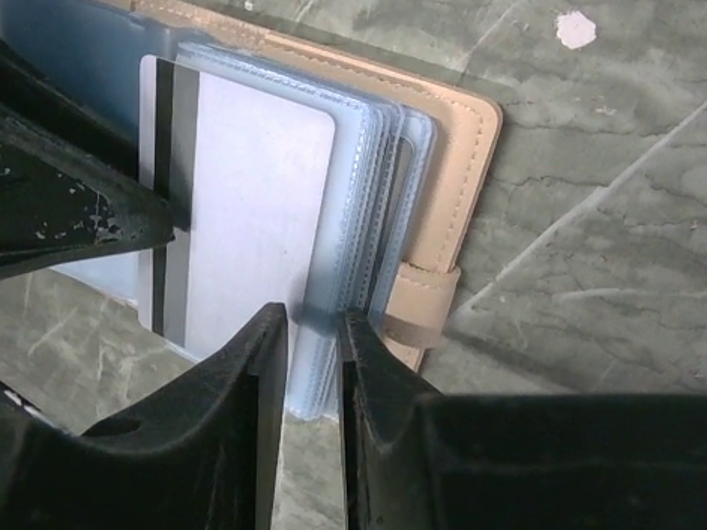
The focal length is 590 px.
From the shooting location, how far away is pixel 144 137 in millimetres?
151

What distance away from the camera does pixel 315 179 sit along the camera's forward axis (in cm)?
13.4

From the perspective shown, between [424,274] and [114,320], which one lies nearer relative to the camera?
[424,274]

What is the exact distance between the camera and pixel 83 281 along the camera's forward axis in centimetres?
20.1

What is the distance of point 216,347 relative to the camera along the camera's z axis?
0.170 metres

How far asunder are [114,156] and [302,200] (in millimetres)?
57

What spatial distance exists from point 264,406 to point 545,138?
7.9 centimetres

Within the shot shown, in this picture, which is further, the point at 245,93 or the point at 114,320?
the point at 114,320

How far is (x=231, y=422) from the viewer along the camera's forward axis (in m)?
0.079

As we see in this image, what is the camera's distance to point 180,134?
0.145m

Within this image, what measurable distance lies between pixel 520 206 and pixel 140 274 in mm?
110

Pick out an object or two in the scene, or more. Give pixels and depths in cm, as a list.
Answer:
- grey-white credit card [240, 189]: 14.4 cm

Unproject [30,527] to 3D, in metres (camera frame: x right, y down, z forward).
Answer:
(-0.019, 0.015, 0.034)

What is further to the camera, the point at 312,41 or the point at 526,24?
the point at 312,41

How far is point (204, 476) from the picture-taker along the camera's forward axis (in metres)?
0.062

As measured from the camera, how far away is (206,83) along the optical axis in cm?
13.6

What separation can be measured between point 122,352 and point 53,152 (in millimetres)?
110

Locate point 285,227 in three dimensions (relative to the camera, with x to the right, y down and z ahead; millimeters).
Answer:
(-16, -9, 143)
